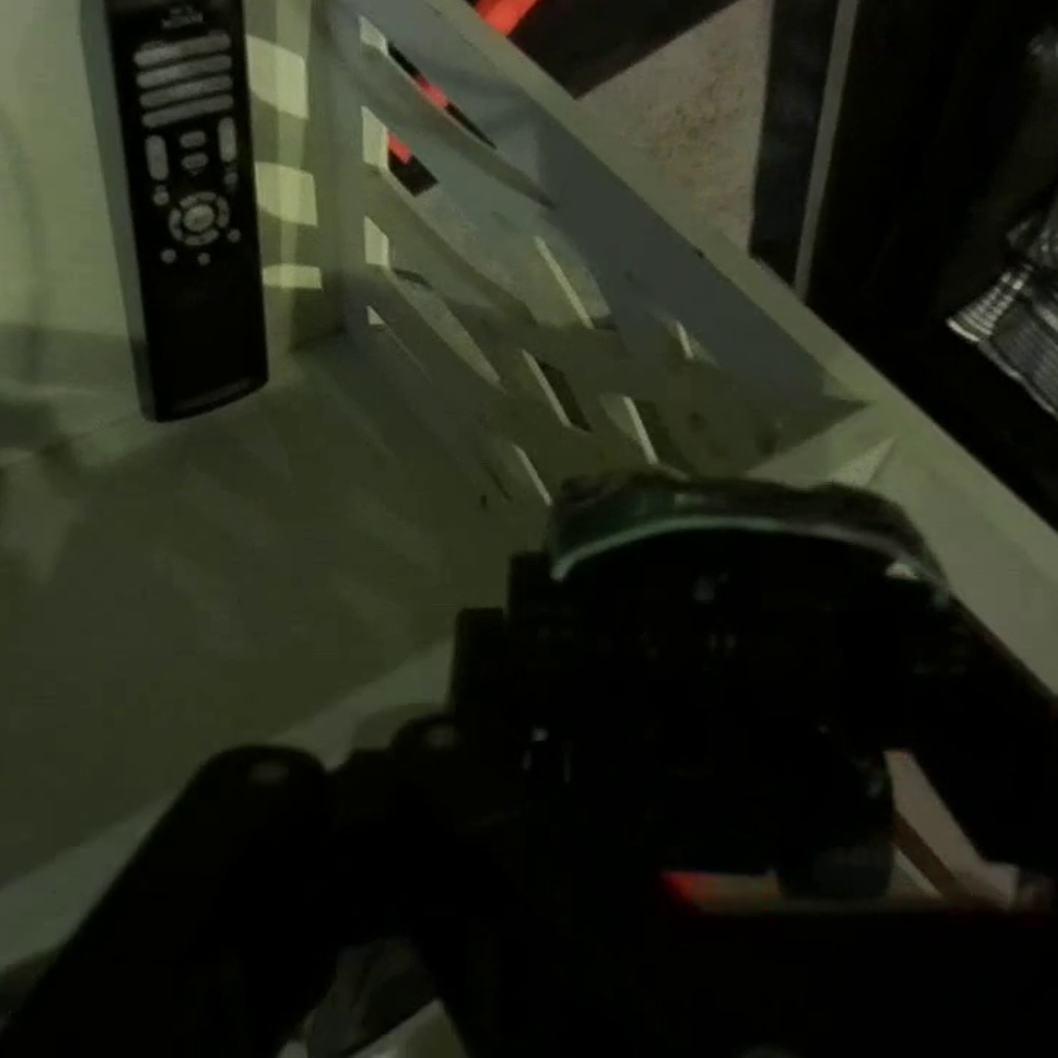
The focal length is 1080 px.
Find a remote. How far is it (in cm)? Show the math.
Location: (193, 221)
Opposite edges: (127, 211), (256, 202)
Size in the image = sqrt((256 - 127)^2 + (211 - 202)^2) = 129 px
Actual size: about 5.7 cm
Depth = focal length * actual size / size in the image = 1080 * 5.7 / 129 = 47.7 cm
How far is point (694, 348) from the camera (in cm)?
35.4
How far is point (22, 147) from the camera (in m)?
0.43
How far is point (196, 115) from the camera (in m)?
0.44
